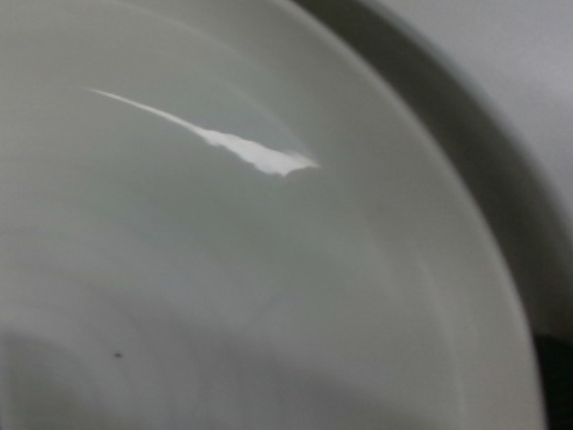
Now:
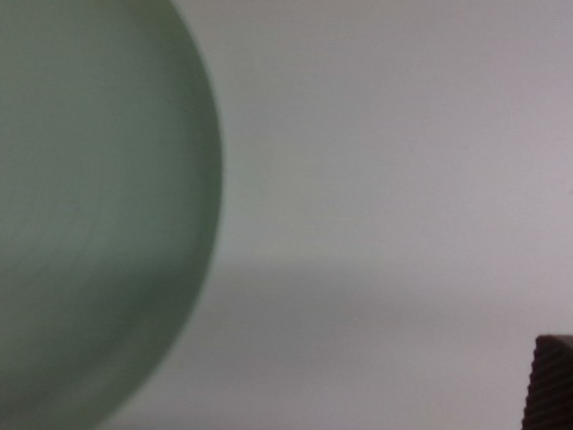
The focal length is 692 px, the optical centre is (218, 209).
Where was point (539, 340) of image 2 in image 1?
on the gripper
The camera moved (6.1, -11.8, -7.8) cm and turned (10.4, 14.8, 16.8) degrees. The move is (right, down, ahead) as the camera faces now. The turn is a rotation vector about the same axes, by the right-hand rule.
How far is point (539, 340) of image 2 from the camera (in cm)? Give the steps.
Match in image 1: it moves with the camera, so can't triangulate
Depth by eye ≈ 11.5 cm
